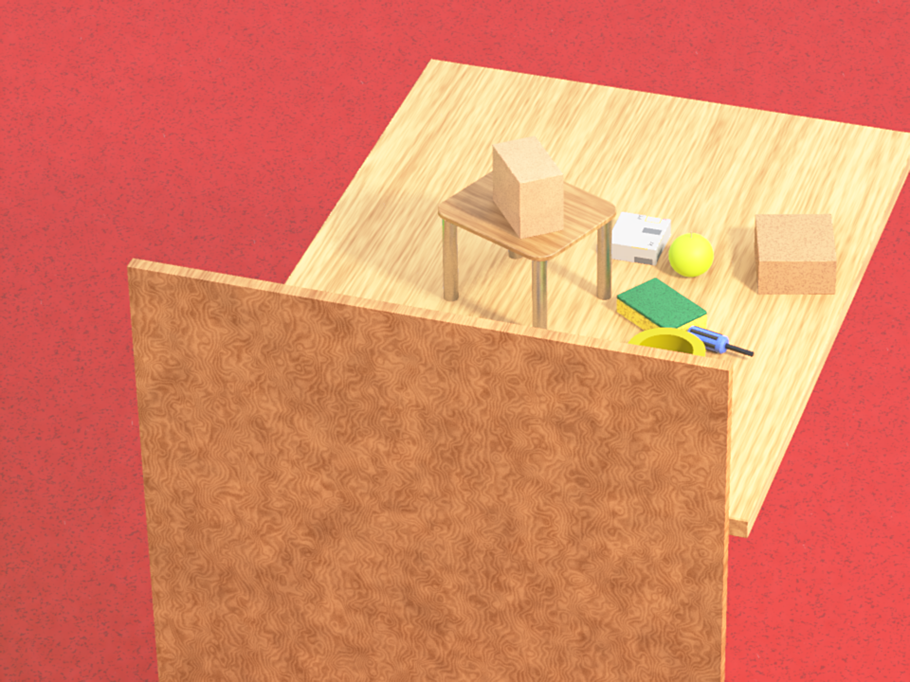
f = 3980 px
What distance is the screwdriver located at (717, 341) from the camera at? (Unit: meters) Answer in a sentence.
Answer: I'd estimate 5.46 m.
Of the spot at pixel (884, 536) and the spot at pixel (660, 344), is the latter farther from the camera? Write 1 for yes and 0 for no.
Answer: 0
Need depth of the box located at (527, 187) from the camera. (Unit: meters) Tell me briefly.
Answer: Looks like 5.40 m.
What is the depth value of the spot at pixel (60, 675)? (Unit: meters) Tell me briefly.
Answer: Approximately 6.30 m.
